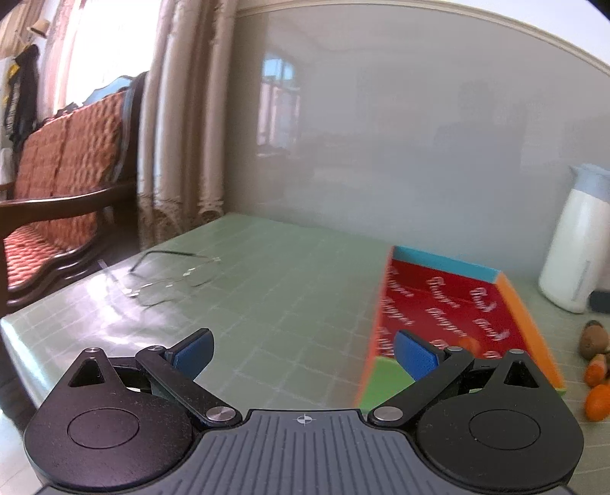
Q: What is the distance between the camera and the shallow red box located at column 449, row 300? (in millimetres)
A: 355
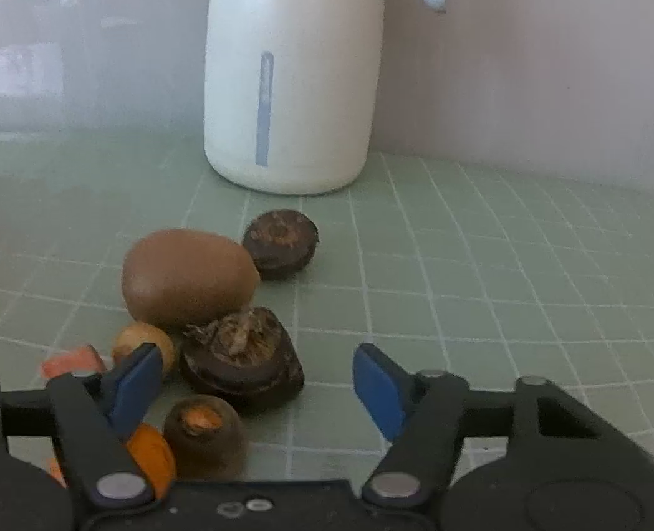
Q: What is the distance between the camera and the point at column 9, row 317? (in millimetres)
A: 191
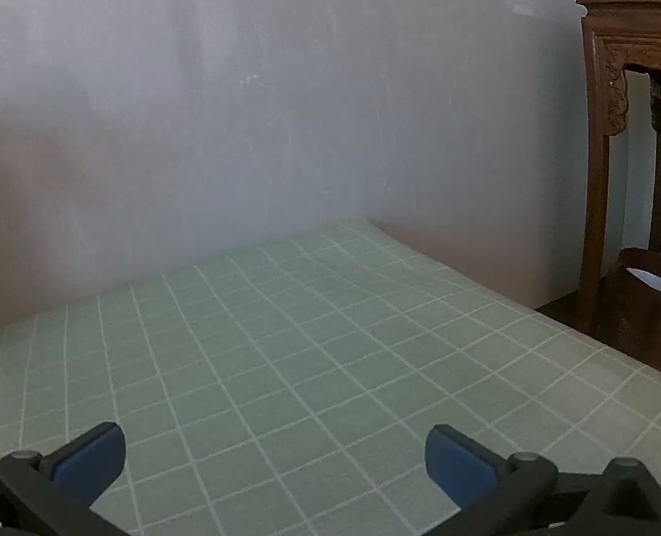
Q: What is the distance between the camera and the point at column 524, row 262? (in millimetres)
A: 791
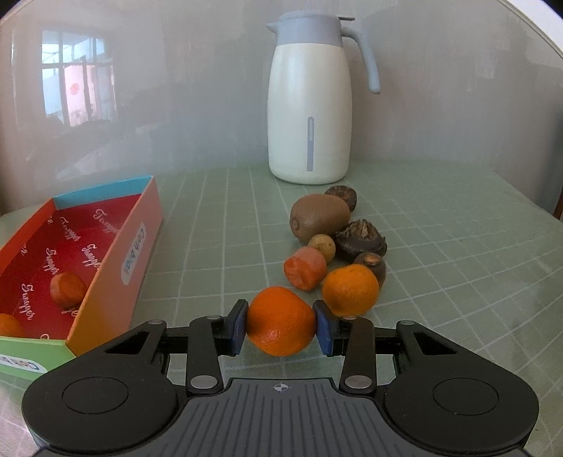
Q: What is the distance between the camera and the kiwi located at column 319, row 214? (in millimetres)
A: 231
